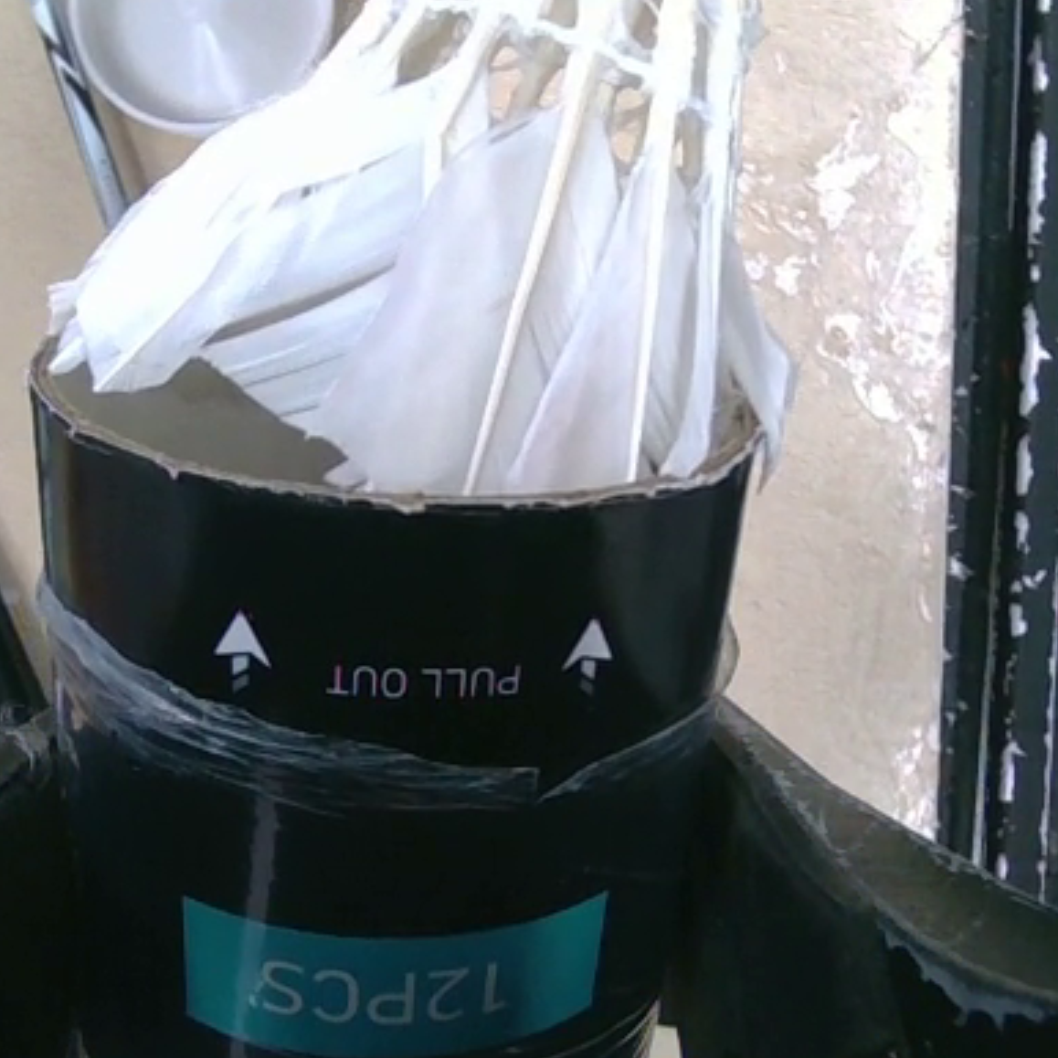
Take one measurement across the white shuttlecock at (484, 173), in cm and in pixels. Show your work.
Physical span ≈ 4.6 cm
Opposite edges: (149, 196), (734, 157)
Span in the image = √((734 - 149)² + (196 - 157)²) = 586 px
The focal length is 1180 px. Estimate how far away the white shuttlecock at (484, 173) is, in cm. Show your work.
Depth = focal length × physical span / span in the image = 1180 × 4.6 / 586 = 9.3 cm
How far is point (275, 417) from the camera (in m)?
0.09
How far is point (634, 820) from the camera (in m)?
0.10
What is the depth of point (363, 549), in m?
0.08
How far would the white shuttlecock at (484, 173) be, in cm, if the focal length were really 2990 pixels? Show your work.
Depth = focal length × physical span / span in the image = 2990 × 4.6 / 586 = 23.5 cm
